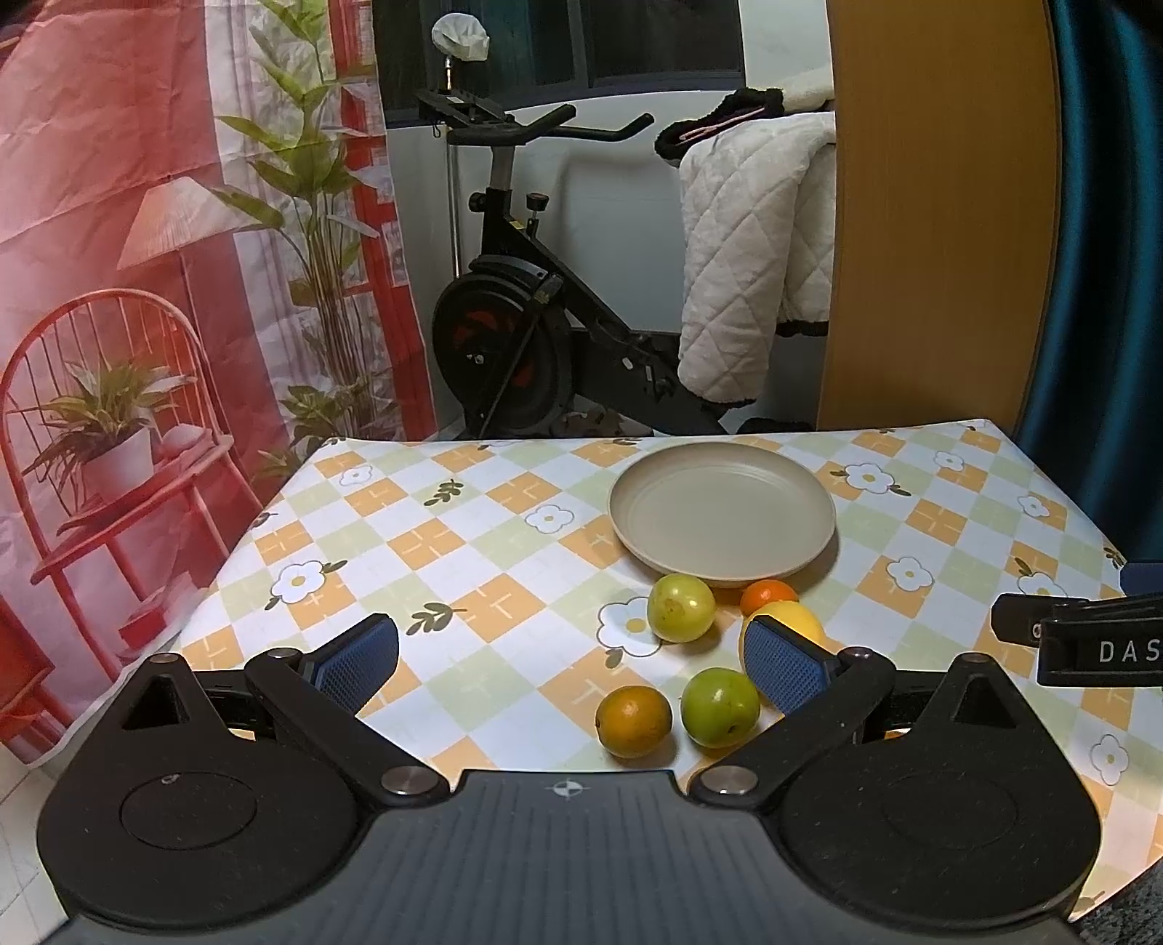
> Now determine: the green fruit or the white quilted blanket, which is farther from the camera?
The white quilted blanket.
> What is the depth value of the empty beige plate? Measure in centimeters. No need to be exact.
47 centimeters.
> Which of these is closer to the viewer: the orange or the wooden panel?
The orange.
